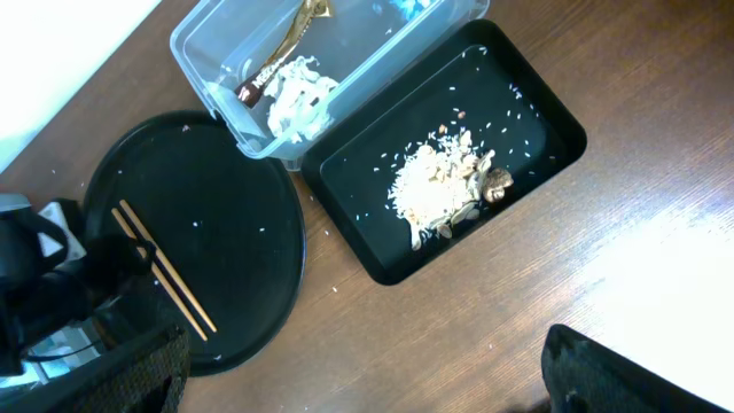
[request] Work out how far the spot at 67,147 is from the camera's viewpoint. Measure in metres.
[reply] 0.585m
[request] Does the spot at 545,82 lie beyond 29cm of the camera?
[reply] Yes
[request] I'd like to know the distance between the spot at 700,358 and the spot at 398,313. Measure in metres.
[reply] 0.311m
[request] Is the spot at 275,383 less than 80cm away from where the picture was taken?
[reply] Yes
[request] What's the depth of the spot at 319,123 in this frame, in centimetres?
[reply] 41.6cm
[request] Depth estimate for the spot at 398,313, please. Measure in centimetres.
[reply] 45.2cm
